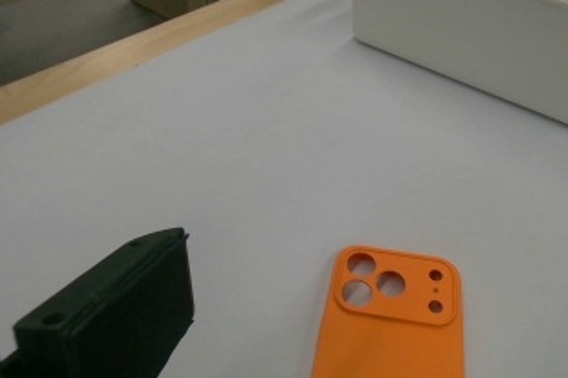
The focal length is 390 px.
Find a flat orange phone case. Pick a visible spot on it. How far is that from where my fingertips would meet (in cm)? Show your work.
Where the fingertips would meet: at (373, 243), depth ≈ 11.4 cm
Flat orange phone case: at (393, 348), depth ≈ 20.1 cm
Forward = object depth - fingertip depth = 20.1 - 11.4 = 8.7 cm
Right of the fingertips ≈ 1.8 cm
Down from the fingertips ≈ 6.0 cm
Straight-line distance = √(forward² + right² + down²) = √(8.7² + 1.8² + 6.0²) = 10.7 cm
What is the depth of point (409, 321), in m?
0.210
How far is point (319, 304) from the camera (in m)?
0.227
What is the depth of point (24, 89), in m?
0.380
